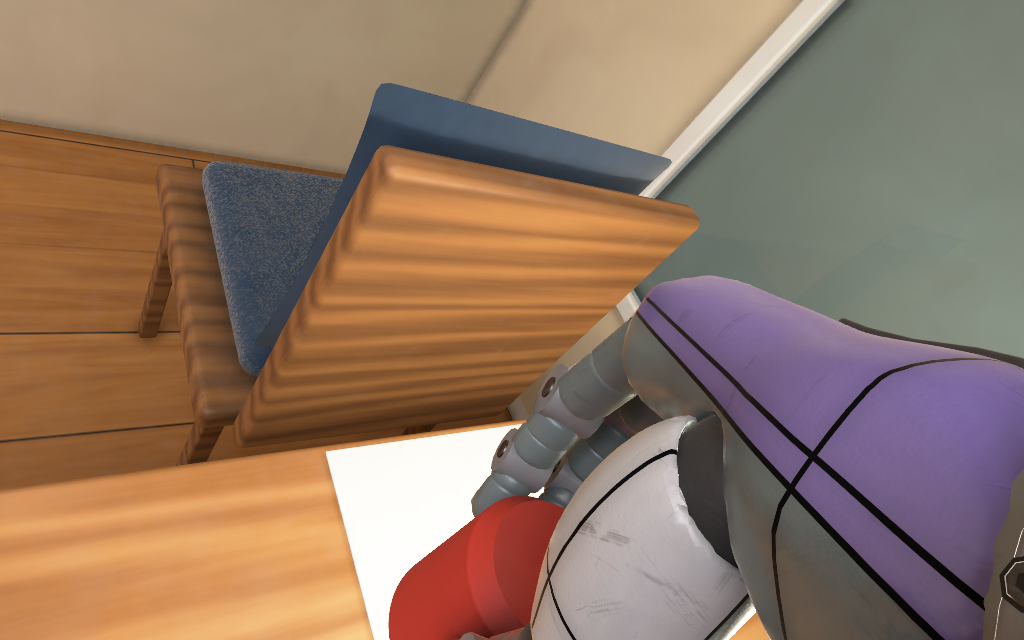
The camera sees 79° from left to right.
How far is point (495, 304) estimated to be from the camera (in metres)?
0.814

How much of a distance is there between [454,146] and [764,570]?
24.99 inches

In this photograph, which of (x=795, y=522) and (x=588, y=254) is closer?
(x=795, y=522)

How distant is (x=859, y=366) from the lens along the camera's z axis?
71 mm

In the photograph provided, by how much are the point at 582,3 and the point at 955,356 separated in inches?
70.98

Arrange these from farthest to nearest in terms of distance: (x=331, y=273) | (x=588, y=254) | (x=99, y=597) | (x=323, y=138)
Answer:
(x=323, y=138), (x=588, y=254), (x=331, y=273), (x=99, y=597)

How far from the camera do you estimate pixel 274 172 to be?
1.150 metres

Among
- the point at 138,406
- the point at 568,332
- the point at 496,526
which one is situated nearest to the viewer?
the point at 496,526

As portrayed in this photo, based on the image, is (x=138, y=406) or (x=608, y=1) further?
(x=608, y=1)

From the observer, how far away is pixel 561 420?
0.560 feet

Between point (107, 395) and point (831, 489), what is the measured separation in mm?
1523

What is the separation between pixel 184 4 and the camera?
58.44 inches

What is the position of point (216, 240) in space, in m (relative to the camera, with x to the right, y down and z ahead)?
(-0.486, -0.131, 1.029)

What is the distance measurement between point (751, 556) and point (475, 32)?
6.530 ft

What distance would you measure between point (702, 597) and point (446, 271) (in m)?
0.637

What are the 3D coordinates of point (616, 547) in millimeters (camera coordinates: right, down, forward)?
(15, 32, 88)

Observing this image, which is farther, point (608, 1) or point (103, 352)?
point (608, 1)

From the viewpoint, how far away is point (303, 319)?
2.271ft

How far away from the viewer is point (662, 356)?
0.369 ft

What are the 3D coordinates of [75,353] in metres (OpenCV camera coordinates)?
(-0.919, 0.071, 1.318)

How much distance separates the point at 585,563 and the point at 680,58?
152.0cm

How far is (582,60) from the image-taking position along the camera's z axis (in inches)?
65.27

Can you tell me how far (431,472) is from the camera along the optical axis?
751 millimetres
